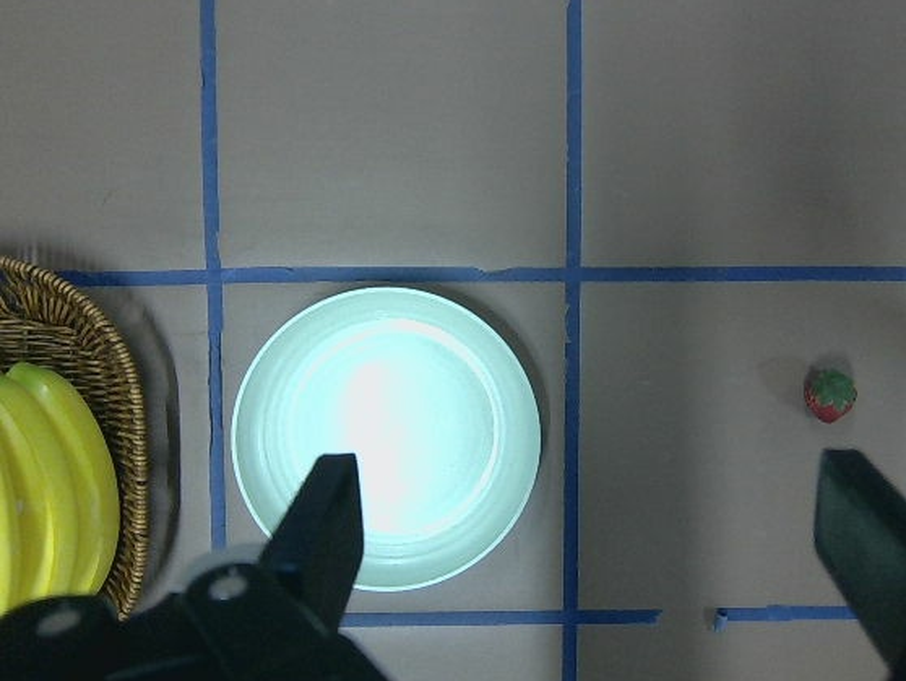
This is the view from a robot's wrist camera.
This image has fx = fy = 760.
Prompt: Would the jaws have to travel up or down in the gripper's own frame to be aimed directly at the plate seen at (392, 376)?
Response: down

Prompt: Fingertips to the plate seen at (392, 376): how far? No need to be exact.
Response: 36 cm

